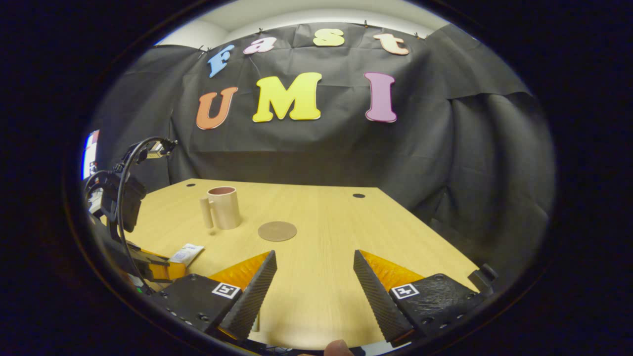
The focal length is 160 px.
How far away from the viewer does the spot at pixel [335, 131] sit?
68.1 cm
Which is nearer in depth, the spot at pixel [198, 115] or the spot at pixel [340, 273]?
the spot at pixel [340, 273]
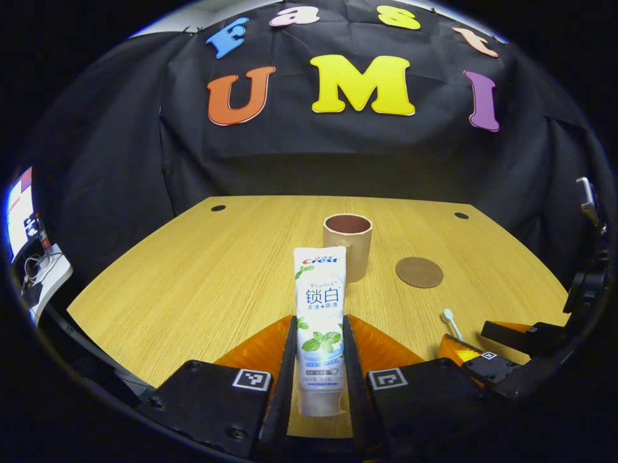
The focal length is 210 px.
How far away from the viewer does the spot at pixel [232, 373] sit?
6.3 cm
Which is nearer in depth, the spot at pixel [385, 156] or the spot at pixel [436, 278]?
the spot at pixel [436, 278]
